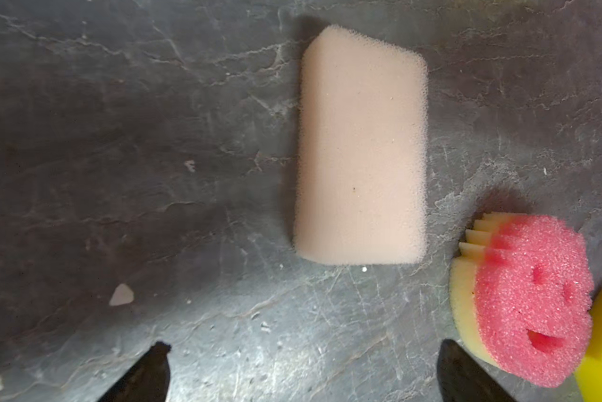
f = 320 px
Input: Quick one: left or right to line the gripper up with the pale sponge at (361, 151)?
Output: right
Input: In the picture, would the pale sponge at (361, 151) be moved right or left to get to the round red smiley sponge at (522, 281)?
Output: right
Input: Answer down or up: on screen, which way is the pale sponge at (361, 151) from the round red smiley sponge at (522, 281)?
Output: up
